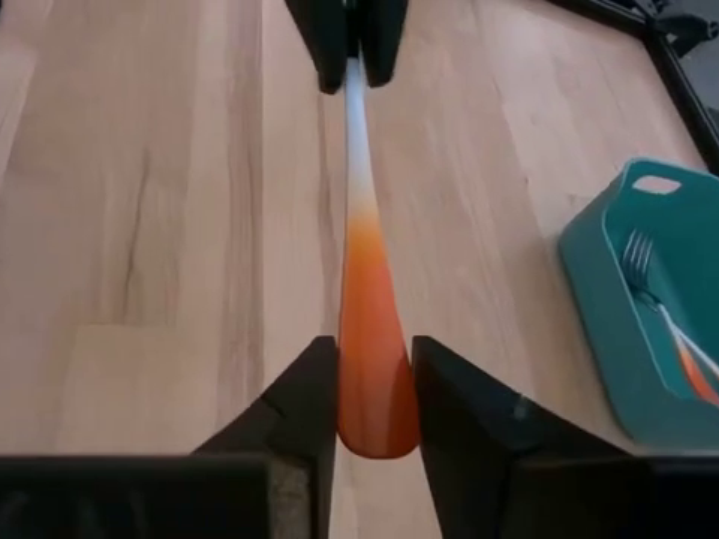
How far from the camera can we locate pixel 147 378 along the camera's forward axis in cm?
23.2

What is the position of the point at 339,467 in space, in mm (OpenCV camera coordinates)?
(-11, 103, 253)

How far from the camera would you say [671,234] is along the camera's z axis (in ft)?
1.44

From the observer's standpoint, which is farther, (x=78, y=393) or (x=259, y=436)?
(x=78, y=393)

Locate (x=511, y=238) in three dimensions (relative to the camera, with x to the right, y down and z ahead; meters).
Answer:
(0.118, -0.024, 0.393)

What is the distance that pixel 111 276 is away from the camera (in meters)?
0.25

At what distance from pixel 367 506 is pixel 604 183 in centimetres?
38.9

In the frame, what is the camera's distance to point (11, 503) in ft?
0.11

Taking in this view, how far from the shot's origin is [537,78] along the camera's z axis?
525mm

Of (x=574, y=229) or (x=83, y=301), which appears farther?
(x=574, y=229)

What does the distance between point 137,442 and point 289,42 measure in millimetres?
315

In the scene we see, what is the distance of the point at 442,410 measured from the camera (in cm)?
8.2

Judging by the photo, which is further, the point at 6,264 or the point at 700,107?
the point at 700,107

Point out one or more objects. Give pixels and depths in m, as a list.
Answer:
- orange fork [370, 360]: 0.100 m

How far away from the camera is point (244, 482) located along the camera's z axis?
0.04 metres

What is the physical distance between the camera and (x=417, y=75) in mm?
440

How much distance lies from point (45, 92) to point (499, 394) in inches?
12.36

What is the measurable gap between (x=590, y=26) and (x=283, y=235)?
1.837 feet
